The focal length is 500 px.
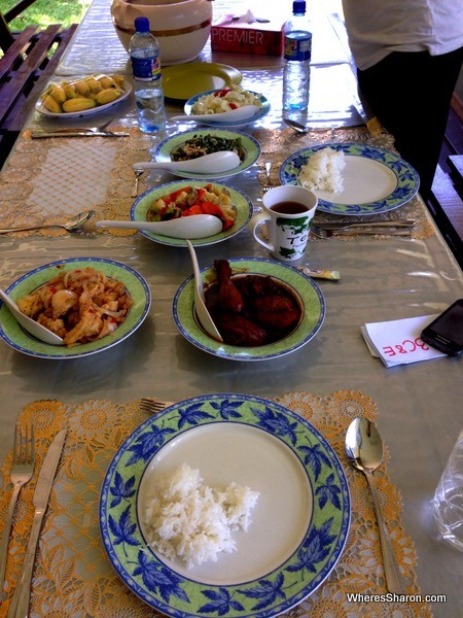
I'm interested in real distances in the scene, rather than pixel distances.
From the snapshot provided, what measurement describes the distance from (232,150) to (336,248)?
459 millimetres

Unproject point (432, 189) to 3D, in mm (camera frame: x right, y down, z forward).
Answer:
(951, -567, 2355)

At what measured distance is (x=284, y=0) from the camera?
7.61 feet

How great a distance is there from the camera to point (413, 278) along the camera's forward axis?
3.26 feet

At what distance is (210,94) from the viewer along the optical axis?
162cm

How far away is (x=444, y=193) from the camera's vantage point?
94.0 inches

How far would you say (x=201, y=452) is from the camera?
678mm

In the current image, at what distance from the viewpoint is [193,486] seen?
61 cm

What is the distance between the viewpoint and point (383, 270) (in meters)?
1.02

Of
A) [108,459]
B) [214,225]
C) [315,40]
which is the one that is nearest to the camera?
[108,459]

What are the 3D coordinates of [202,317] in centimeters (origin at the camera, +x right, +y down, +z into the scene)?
(-5, 1, 84)

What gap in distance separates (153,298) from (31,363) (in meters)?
0.26

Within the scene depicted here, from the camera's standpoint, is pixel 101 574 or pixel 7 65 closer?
pixel 101 574

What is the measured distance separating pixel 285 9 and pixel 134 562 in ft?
7.63

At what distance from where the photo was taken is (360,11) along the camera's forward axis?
1.60 meters

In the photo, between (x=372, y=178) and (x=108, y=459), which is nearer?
(x=108, y=459)

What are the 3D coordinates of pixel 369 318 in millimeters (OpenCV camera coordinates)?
(255, 18, 917)

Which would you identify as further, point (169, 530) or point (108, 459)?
point (108, 459)

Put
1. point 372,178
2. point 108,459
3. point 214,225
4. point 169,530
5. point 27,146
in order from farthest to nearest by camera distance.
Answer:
1. point 27,146
2. point 372,178
3. point 214,225
4. point 108,459
5. point 169,530

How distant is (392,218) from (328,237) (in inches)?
6.7

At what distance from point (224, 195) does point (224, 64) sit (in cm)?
101

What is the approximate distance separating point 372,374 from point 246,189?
26.7 inches

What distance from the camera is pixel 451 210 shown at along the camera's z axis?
7.48ft
